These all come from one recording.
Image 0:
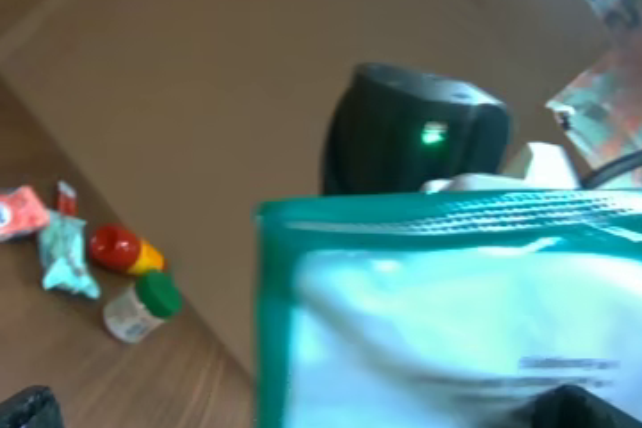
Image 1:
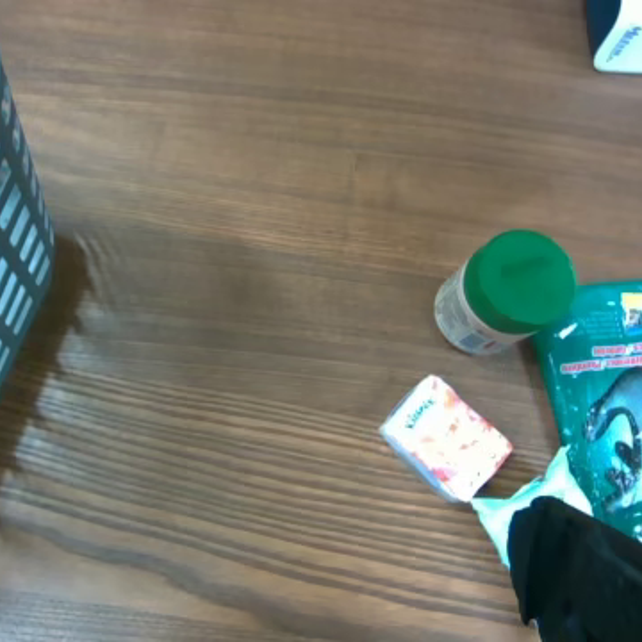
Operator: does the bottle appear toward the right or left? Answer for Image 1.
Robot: right
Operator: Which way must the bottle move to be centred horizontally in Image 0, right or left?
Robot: right
